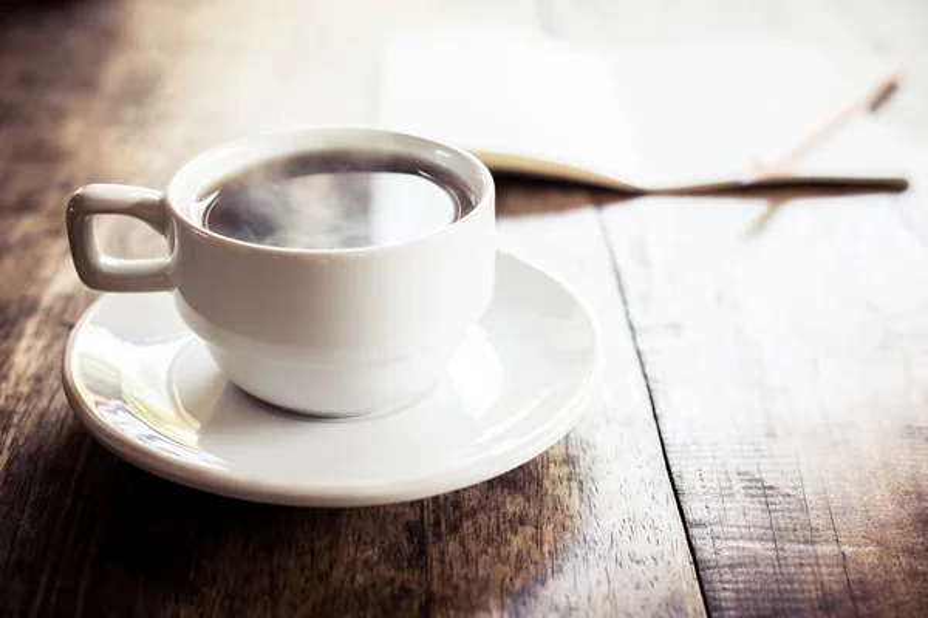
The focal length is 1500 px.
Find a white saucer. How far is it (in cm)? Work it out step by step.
Pixel: (347, 453)
Edge pixels: (78, 416), (588, 393)
Size in the image = √((588 - 78)² + (416 - 393)²) = 511 px
True size ≈ 13.5 cm
Distance from the camera = focal length · true size / size in the image = 1500 · 13.5 / 511 = 39.6 cm
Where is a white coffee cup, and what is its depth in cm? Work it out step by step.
Pixel: (308, 292)
Edge pixels: (70, 237), (481, 311)
Size in the image = √((481 - 70)² + (311 - 237)²) = 418 px
True size ≈ 10.7 cm
Distance from the camera = focal length · true size / size in the image = 1500 · 10.7 / 418 = 38.4 cm
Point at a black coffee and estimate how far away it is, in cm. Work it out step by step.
Pixel: (336, 201)
Edge pixels: (203, 207), (472, 198)
Size in the image = √((472 - 203)² + (207 - 198)²) = 269 px
True size ≈ 7.6 cm
Distance from the camera = focal length · true size / size in the image = 1500 · 7.6 / 269 = 42.4 cm
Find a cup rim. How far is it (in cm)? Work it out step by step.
Pixel: (283, 144)
Edge pixels: (169, 181), (491, 175)
Size in the image = √((491 - 169)² + (181 - 175)²) = 322 px
True size ≈ 9.2 cm
Distance from the camera = focal length · true size / size in the image = 1500 · 9.2 / 322 = 42.9 cm
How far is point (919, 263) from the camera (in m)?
0.508
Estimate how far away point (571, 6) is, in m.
0.840
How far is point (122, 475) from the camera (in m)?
0.387
